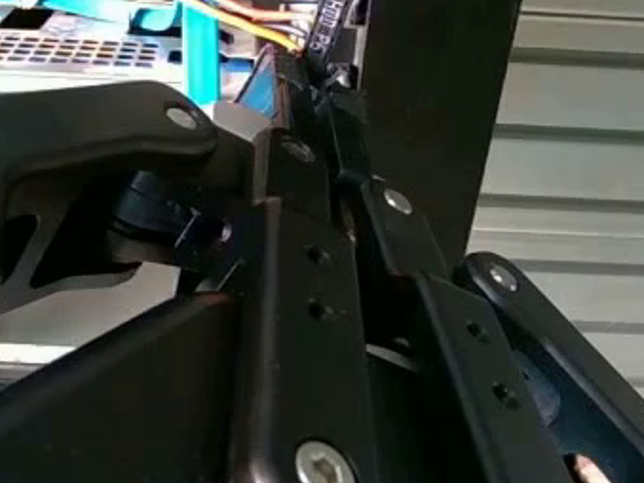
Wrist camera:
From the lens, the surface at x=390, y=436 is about 87 mm away.
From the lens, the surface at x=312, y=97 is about 153 mm away.
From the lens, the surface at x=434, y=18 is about 177 mm away.
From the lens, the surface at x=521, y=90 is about 387 mm away.
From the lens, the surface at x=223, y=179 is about 117 mm away.
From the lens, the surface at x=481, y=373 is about 92 mm away.
